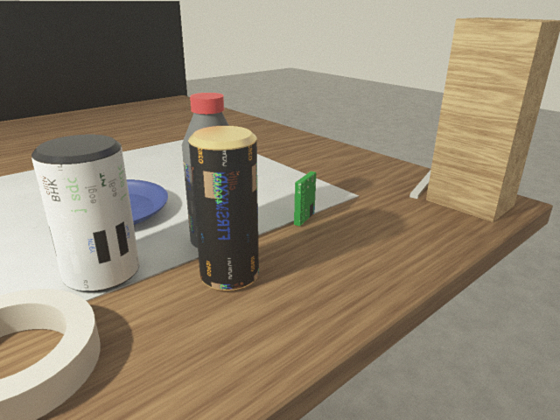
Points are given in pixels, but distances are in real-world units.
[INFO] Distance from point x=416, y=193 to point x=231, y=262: 29.9 cm
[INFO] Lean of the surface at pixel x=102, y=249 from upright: 0 deg
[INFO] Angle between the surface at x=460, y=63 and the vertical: 0 deg
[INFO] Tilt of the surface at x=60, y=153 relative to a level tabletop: 2 deg
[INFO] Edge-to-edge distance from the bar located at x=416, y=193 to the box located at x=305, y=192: 13.7 cm
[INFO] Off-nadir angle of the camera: 64 deg
